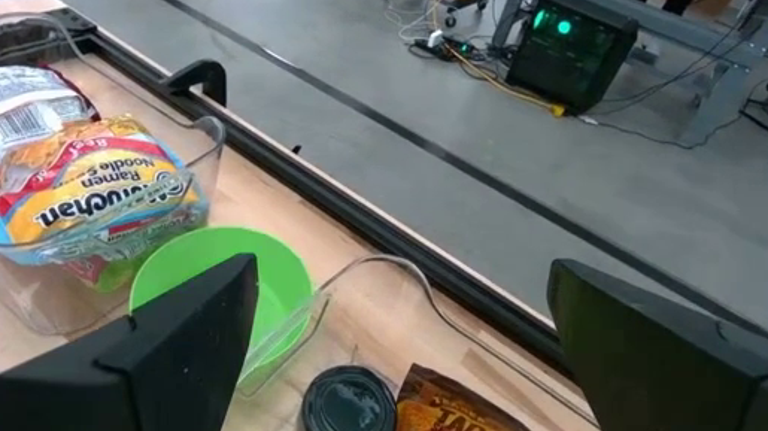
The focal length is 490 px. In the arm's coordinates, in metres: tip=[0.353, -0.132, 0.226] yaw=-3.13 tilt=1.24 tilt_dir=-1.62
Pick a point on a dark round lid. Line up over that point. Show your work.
Dark round lid: pixel (352, 409)
Spot straight below the gripper: below the image
Error right in the image ~ 0.008 m
Error up in the image ~ 0.034 m
Image right, in the arm's axes = (cos(yaw), sin(yaw)) = (cos(-3.13), sin(-3.13)) = (-1.000, -0.012)
Image up, in the arm's axes = (-sin(yaw), cos(yaw)) = (0.012, -1.000)
Move = error right * image right + error up * image up = 0.008 * (-1.000, -0.012) + 0.034 * (0.012, -1.000) = (-0.008, -0.034) m
New position = tip + move = (0.353, -0.132) + (-0.008, -0.034) = (0.345, -0.166) m
Length of the move = sqrt((-0.008)**2 + (-0.034)**2) = 0.035 m
Lined up before moving (within 0.02 m)? 0.035 >= 0.02, so no
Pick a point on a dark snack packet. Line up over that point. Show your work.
Dark snack packet: pixel (458, 430)
Spot straight below the gripper: below the image
Error right in the image ~ 0.069 m
Error up in the image ~ 0.042 m
Image right, in the arm's axes = (cos(yaw), sin(yaw)) = (cos(-3.13), sin(-3.13)) = (-1.000, -0.012)
Image up, in the arm's axes = (-sin(yaw), cos(yaw)) = (0.012, -1.000)
Move = error right * image right + error up * image up = 0.069 * (-1.000, -0.012) + 0.042 * (0.012, -1.000) = (-0.068, -0.043) m
New position = tip + move = (0.353, -0.132) + (-0.068, -0.043) = (0.285, -0.175) m
Length of the move = sqrt((-0.068)**2 + (-0.043)**2) = 0.080 m
Lined up before moving (within 0.02 m)? 0.080 >= 0.02, so no
